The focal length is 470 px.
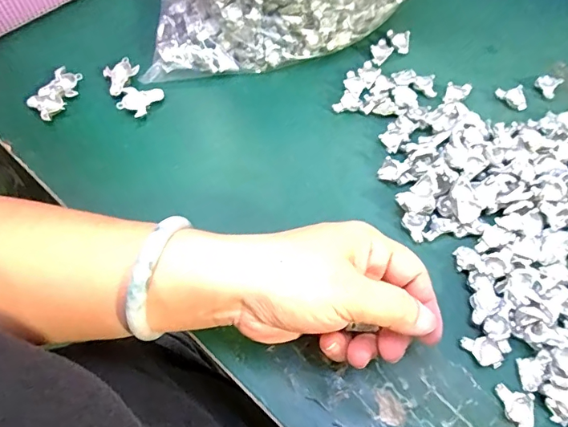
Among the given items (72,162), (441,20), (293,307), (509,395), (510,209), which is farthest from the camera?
(441,20)

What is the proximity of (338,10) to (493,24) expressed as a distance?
155mm

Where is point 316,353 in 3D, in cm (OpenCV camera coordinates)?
(1.9, 8.3, 27.7)

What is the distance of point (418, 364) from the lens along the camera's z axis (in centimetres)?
27.5

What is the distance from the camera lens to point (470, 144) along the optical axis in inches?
12.94

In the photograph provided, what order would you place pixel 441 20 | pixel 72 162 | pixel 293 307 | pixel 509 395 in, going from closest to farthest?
pixel 293 307
pixel 509 395
pixel 72 162
pixel 441 20

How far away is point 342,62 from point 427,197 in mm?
146

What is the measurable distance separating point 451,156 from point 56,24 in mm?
364

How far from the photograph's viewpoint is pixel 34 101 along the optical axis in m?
0.37

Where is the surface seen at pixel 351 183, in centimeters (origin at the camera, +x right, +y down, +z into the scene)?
(4.9, -2.2, 33.5)

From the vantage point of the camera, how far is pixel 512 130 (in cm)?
33.6

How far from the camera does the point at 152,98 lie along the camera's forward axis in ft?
1.22

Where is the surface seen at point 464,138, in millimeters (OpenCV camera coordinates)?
(129, -53, 333)

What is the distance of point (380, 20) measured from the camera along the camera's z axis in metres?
0.39

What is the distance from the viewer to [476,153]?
1.064ft

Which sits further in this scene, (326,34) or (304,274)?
(326,34)

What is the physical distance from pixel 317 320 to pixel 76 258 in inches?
4.96

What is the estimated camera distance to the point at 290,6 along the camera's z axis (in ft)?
1.14

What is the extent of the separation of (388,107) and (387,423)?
0.22 meters

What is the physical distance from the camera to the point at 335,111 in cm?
36.5

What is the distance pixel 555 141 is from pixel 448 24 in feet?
0.50

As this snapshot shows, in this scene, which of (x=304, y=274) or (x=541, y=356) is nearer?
(x=304, y=274)

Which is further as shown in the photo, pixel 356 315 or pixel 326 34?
pixel 326 34
